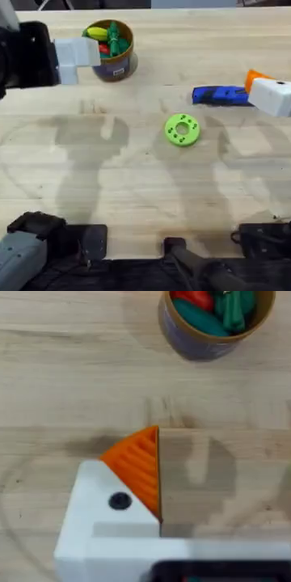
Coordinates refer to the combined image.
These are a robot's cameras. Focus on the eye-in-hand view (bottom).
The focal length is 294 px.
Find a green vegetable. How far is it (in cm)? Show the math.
Location: (203, 317)
Edges: (174, 305), (229, 334)
Apparent size = sqrt((229 - 174)^2 + (334 - 305)^2) = 62 px
Actual size: about 7.9 cm
Distance from the camera = focal length * actual size / apparent size = 294 * 7.9 / 62 = 37.5 cm
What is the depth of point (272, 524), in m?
0.446
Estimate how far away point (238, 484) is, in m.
0.442
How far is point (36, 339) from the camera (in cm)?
41.9
